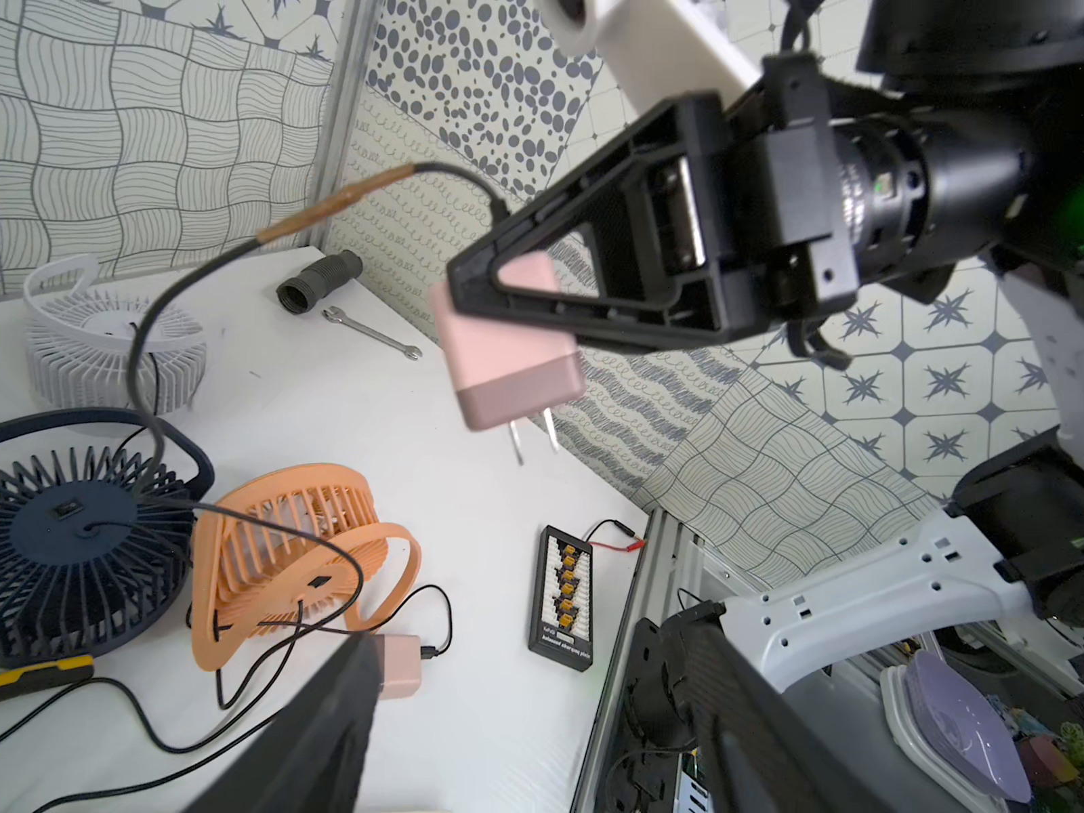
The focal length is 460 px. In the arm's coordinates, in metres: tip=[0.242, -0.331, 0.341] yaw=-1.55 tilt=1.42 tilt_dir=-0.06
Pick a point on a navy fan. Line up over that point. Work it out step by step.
Navy fan: pixel (54, 556)
Going straight down, the gripper lands: below the image
Error right in the image ≈ -0.204 m
Error up in the image ≈ 0.127 m
Image right, in the arm's axes = (cos(yaw), sin(yaw)) = (cos(-1.55), sin(-1.55)) = (0.021, -1.000)
Image up, in the arm's axes = (-sin(yaw), cos(yaw)) = (1.000, 0.021)
Move = error right × image right + error up × image up = -0.204 × (0.021, -1.000) + 0.127 × (1.000, 0.021) = (0.123, 0.207) m
Goal = tip + move = (0.242, -0.331) + (0.123, 0.207) = (0.365, -0.124) m
Length of the move = √(0.123² + 0.207²) = 0.241 m
Lined up before moving (within 0.02 m)? 0.241 ≥ 0.02, so no
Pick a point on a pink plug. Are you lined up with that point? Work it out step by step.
Pink plug: pixel (505, 366)
Going straight down, the gripper lands: below the image
Error right in the image ≈ -0.016 m
Error up in the image ≈ 0.074 m
Image right, in the arm's axes = (cos(yaw), sin(yaw)) = (cos(-1.55), sin(-1.55)) = (0.021, -1.000)
Image up, in the arm's axes = (-sin(yaw), cos(yaw)) = (1.000, 0.021)
Move = error right × image right + error up × image up = -0.016 × (0.021, -1.000) + 0.074 × (1.000, 0.021) = (0.074, 0.018) m
Goal = tip + move = (0.242, -0.331) + (0.074, 0.018) = (0.316, -0.313) m
Length of the move = √(0.074² + 0.018²) = 0.076 m
Lined up (within 0.02 m)? 0.076 ≥ 0.02, so no
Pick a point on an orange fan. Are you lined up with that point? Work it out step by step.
Orange fan: pixel (286, 556)
Going straight down, the gripper lands: below the image
Error right in the image ≈ -0.077 m
Error up in the image ≈ 0.145 m
Image right, in the arm's axes = (cos(yaw), sin(yaw)) = (cos(-1.55), sin(-1.55)) = (0.021, -1.000)
Image up, in the arm's axes = (-sin(yaw), cos(yaw)) = (1.000, 0.021)
Move = error right × image right + error up × image up = -0.077 × (0.021, -1.000) + 0.145 × (1.000, 0.021) = (0.143, 0.080) m
Goal = tip + move = (0.242, -0.331) + (0.143, 0.080) = (0.385, -0.251) m
Length of the move = √(0.143² + 0.080²) = 0.164 m
Lined up (within 0.02 m)? 0.164 ≥ 0.02, so no
